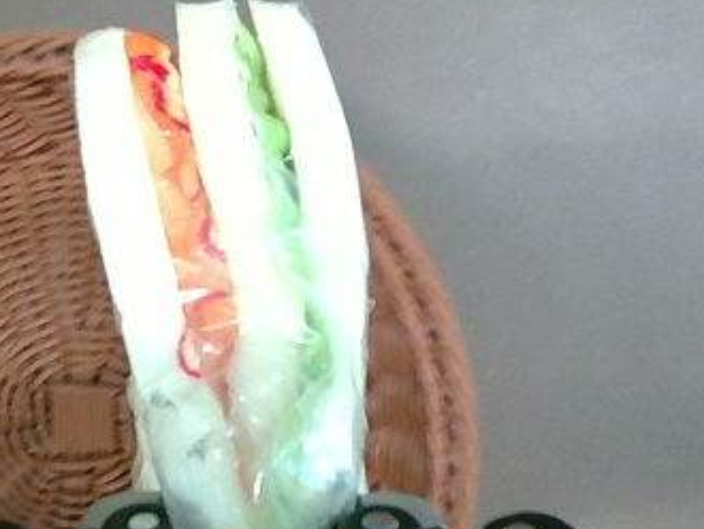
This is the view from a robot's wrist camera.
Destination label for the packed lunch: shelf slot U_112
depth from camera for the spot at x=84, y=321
33 cm

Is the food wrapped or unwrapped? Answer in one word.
Wrapped

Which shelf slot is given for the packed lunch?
Shelf slot U_112

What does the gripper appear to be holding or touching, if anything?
The gripper appears to be holding the lower end of a sandwich in clear plastic.

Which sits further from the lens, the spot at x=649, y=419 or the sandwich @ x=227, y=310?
The spot at x=649, y=419

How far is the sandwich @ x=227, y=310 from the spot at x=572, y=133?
24 cm

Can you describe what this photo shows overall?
A sandwich in clear plastic, with white bread and orange and green fillings, is seen from above over a brown woven basket. The basket sits on a plain grey surface. Dark parts of a gripper show at the bottom edge.

